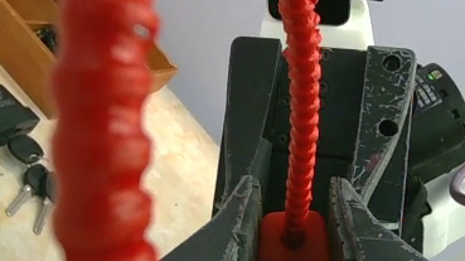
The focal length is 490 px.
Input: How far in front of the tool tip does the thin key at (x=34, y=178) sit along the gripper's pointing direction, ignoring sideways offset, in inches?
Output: 5.9 in
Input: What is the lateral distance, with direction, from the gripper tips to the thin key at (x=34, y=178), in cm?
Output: left: 22.5 cm
